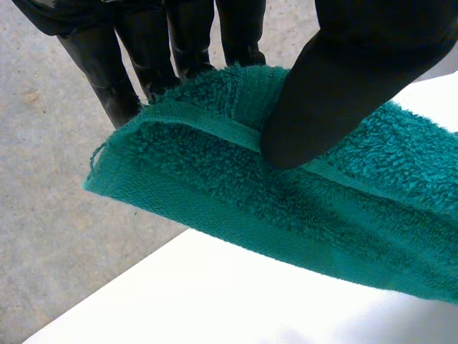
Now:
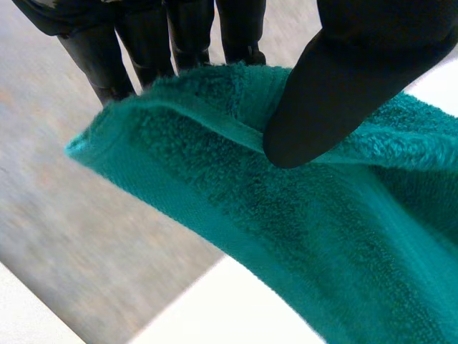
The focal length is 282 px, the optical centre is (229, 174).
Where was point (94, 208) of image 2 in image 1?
[13, 177]
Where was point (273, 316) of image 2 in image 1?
[186, 314]
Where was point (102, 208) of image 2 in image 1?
[23, 178]
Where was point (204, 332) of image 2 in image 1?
[113, 327]
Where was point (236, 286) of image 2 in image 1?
[160, 280]
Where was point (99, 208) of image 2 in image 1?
[19, 178]
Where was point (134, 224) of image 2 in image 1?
[59, 201]
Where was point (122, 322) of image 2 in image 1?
[29, 310]
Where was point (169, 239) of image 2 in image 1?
[99, 222]
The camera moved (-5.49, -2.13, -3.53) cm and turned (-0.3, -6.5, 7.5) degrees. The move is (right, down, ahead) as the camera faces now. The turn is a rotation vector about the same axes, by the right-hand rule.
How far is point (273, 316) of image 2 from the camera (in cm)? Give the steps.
In image 1: (186, 314)
Lens distortion: small
Corrected for the turn = (186, 314) rotated by (0.3, 6.5, -7.5) degrees = (237, 313)
Shift in x = 237 − 273 = -36 px
Pixels from centre = 237 − 229 = 8 px
Depth = (focal length × move right − pixels from centre × move ahead) ÷ shift = (282 × (-5.49) − 8 × (-3.53)) ÷ (-36) = (-1548.18 − (-28.24)) ÷ (-36) = -1519.94 ÷ (-36) = 42.2 cm
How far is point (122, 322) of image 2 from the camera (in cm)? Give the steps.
In image 1: (29, 310)
Lens distortion: small
Corrected for the turn = (29, 310) rotated by (0.3, 6.5, -7.5) degrees = (91, 321)
Shift in x = 91 − 122 = -31 px
Pixels from centre = 91 − 229 = -138 px
Depth = (focal length × move right − pixels from centre × move ahead) ÷ shift = (282 × (-5.49) − (-138) × (-3.53)) ÷ (-31) = (-1548.18 − 487.14) ÷ (-31) = -2035.32 ÷ (-31) = 65.7 cm
